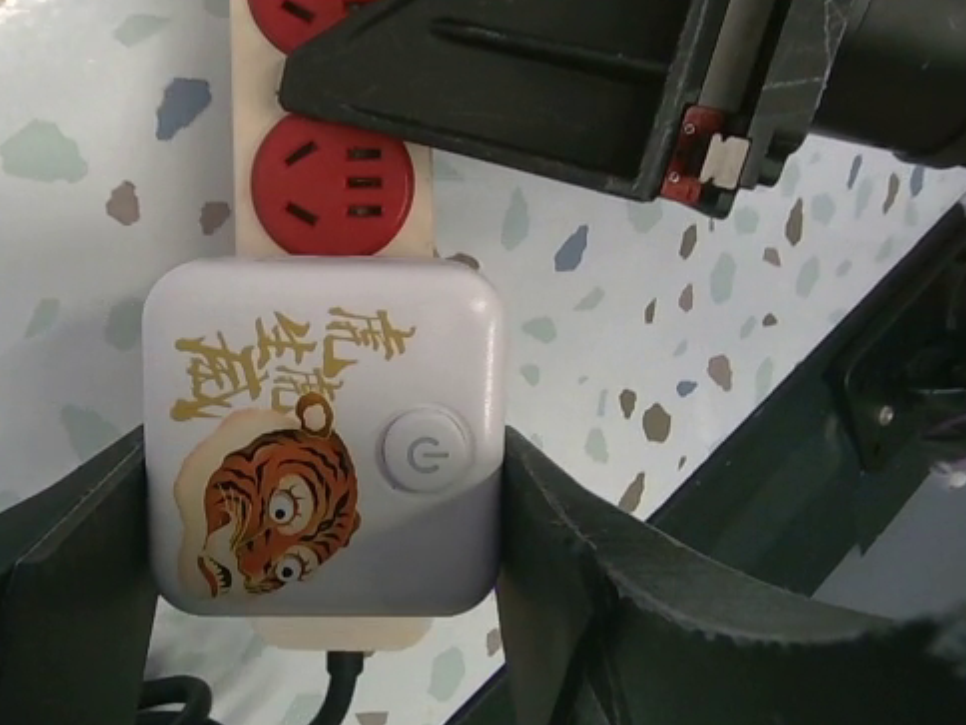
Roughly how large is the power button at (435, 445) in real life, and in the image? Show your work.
Actual size ≈ 1.3 cm
Edge pixels: (387, 470), (463, 431)
Apparent size = √((463 - 387)² + (470 - 431)²) = 85 px
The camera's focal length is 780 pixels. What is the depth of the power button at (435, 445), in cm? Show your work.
Distance from the camera = focal length · actual size / apparent size = 780 · 1.3 / 85 = 11.9 cm
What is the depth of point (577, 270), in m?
0.282
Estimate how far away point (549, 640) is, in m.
0.098
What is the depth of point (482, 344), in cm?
12.0
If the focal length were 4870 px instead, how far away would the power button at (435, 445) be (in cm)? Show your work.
Distance from the camera = focal length · actual size / apparent size = 4870 · 1.3 / 85 = 74.5 cm
